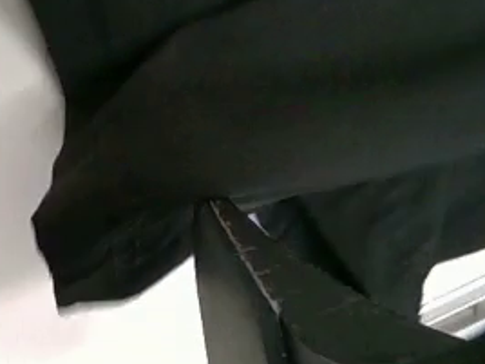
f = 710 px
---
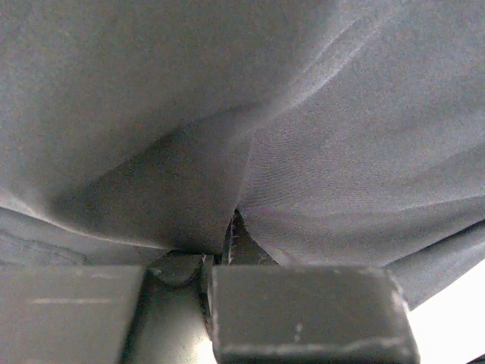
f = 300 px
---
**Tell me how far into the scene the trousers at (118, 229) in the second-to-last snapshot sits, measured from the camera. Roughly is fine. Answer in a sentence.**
The depth of the trousers at (118, 229) in the second-to-last snapshot is 16 centimeters.

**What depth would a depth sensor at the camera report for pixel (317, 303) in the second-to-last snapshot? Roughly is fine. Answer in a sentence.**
The distance between the lens and pixel (317, 303) in the second-to-last snapshot is 9 centimeters.

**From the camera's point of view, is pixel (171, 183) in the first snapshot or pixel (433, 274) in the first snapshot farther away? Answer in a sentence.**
Of pixel (433, 274) in the first snapshot and pixel (171, 183) in the first snapshot, the camera is farther from pixel (433, 274) in the first snapshot.

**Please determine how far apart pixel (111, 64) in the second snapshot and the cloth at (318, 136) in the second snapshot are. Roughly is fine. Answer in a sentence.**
A straight line from pixel (111, 64) in the second snapshot to the cloth at (318, 136) in the second snapshot would be 7 centimeters long.

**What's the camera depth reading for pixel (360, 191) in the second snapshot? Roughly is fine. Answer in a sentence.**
The z-distance from the camera to pixel (360, 191) in the second snapshot is 12 centimeters.

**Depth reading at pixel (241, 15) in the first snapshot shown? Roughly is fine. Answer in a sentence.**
The distance between the lens and pixel (241, 15) in the first snapshot shown is 17 centimeters.

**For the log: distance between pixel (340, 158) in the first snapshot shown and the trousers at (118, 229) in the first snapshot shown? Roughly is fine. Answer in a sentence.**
Pixel (340, 158) in the first snapshot shown and the trousers at (118, 229) in the first snapshot shown sit about 6 centimeters from each other.

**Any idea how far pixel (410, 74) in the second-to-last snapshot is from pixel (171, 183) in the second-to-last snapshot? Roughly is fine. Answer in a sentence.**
In the real scene, pixel (410, 74) in the second-to-last snapshot and pixel (171, 183) in the second-to-last snapshot are separated by 7 centimeters, point to point.

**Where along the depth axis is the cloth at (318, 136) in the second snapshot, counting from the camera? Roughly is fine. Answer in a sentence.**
The distance between the lens and the cloth at (318, 136) in the second snapshot is 11 centimeters.

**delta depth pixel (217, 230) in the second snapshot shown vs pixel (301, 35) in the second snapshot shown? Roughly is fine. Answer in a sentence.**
Pixel (217, 230) in the second snapshot shown sits deeper in the scene than pixel (301, 35) in the second snapshot shown, by 4 centimeters.

